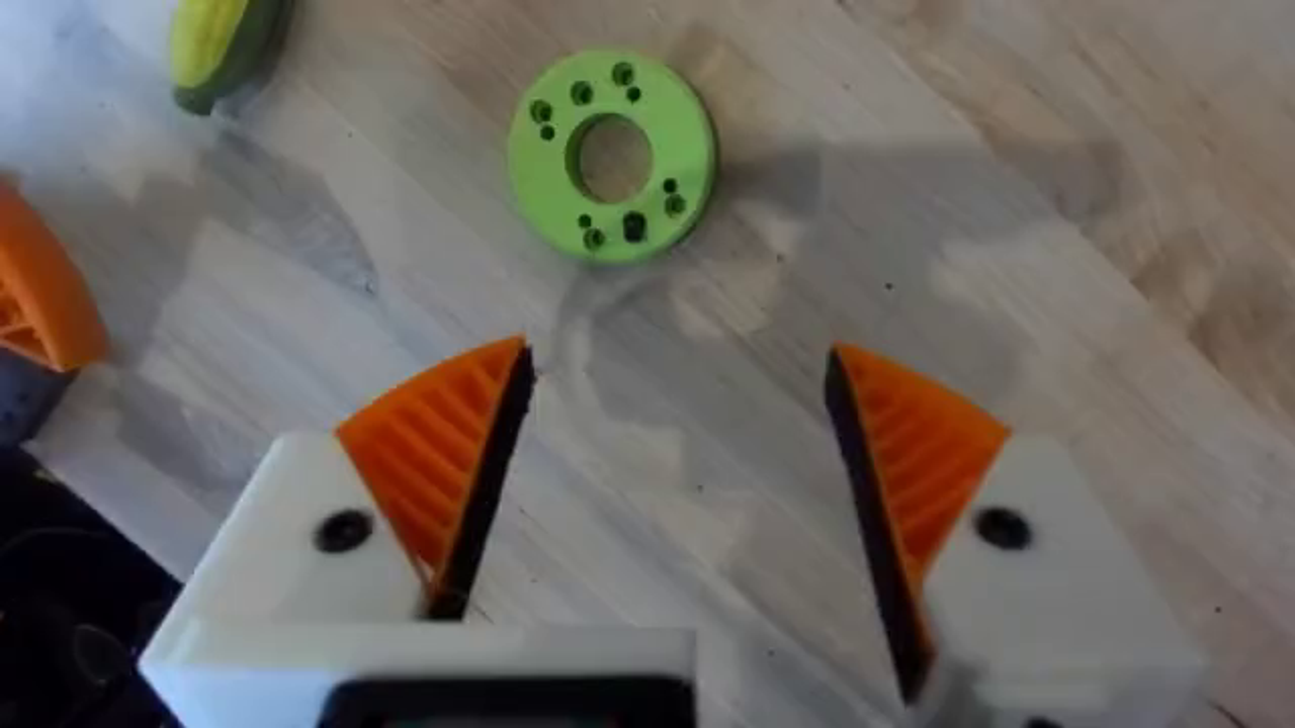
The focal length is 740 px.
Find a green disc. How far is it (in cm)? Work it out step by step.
Position in the image: (606, 150)
Edge pixels: (612, 53), (612, 261)
Size in the image = 261 - 53 = 208 px
True size ≈ 8.5 cm
Depth = focal length * true size / size in the image = 740 * 8.5 / 208 = 30.2 cm
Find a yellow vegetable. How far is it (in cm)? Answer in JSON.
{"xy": [223, 37], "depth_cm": 31.2}
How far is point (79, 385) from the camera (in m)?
0.39
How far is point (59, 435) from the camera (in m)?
0.40
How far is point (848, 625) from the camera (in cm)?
36.9
